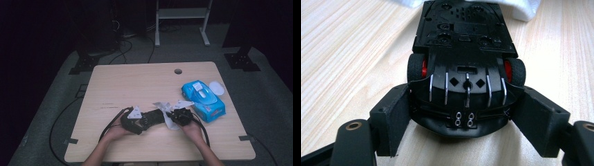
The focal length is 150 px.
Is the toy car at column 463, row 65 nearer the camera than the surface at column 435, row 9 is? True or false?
True
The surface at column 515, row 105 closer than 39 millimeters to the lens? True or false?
False
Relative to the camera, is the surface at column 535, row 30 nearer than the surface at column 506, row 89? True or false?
False
